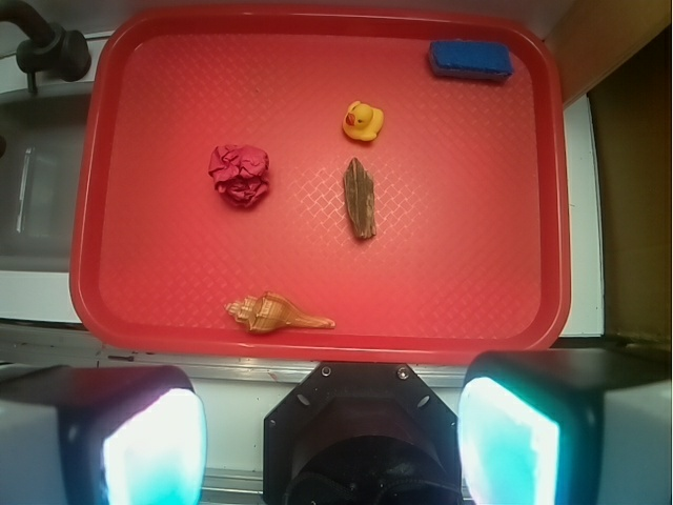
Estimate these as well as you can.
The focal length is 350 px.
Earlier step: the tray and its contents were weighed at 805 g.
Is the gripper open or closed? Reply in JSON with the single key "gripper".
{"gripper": "open"}
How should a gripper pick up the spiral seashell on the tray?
Gently, around its wider middle
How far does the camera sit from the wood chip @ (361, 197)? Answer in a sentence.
The depth is 11.2 in.
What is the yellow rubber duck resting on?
A red tray
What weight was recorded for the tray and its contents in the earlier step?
The recorded weight was 805 g.
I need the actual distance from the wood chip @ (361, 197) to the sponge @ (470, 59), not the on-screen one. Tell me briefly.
About 6.3 in, straight-line.
